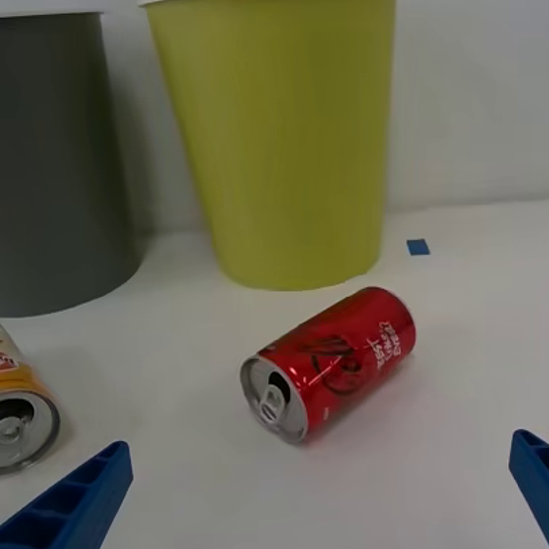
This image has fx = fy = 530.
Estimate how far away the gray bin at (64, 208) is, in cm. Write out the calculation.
Real size ≈ 23.5 cm
Edge pixels: (69, 14), (69, 306)
Size in pixels = 306 - 14 = 292 px
Depth = focal length * real size / size in pixels = 530 * 23.5 / 292 = 42.7 cm
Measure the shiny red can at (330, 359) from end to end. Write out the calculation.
Real size ≈ 11.2 cm
Edge pixels: (255, 413), (405, 306)
Size in pixels = sqrt((405 - 255)^2 + (413 - 306)^2) = 184 px
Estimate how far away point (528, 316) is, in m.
0.40
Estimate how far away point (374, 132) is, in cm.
43.3
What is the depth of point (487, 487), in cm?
26.0
